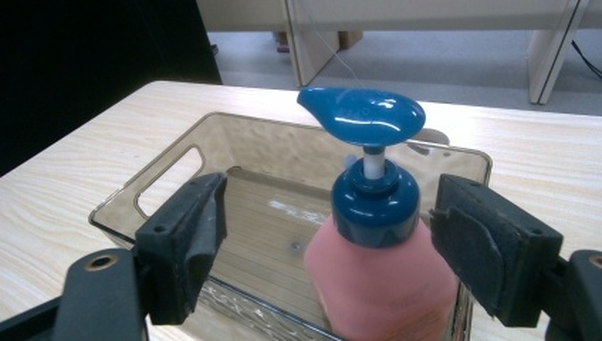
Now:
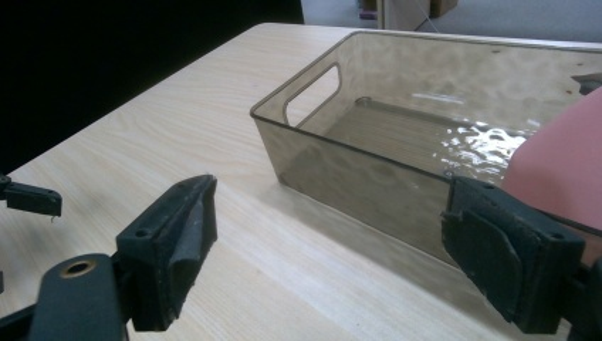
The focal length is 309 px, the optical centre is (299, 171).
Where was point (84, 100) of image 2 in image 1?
out of view
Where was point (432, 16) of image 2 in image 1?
[341, 49]
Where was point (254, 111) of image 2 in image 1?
[94, 216]
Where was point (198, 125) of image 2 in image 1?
[69, 208]
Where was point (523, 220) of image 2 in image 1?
on the gripper
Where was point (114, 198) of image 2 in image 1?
out of view
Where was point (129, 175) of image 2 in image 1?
out of view
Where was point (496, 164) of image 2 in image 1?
hidden
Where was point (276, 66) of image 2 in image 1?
[159, 132]
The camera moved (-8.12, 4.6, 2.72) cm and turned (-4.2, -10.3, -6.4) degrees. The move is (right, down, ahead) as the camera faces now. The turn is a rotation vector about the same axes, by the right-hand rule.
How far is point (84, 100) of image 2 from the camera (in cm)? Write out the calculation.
Same point in image 1: out of view, so can't triangulate
Estimated depth ≈ 79.3 cm
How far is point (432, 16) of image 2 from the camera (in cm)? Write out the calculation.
Same point in image 1: (341, 49)
Lens distortion: small
Corrected for the turn = (341, 49) rotated by (4.2, 10.3, 6.4) degrees = (418, 25)
Disparity in x = 418 - 432 = -14 px
Pixels from centre = 418 - 299 = 119 px
Depth = (focal length · move right - pixels from centre · move ahead) / disparity = (309 · (-8.12) - 119 · 2.72) / (-14) = (-2509.08 - 323.68) / (-14) = -2832.76 / (-14) = 202.3 cm
